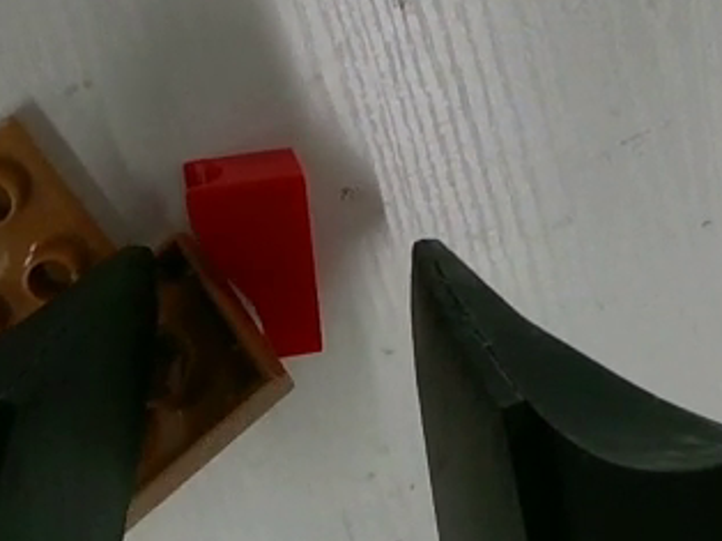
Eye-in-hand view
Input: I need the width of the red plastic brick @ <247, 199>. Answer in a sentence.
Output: That'd be about 0.6 in.
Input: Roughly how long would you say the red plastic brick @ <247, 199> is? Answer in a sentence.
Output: It measures roughly 1.1 in.
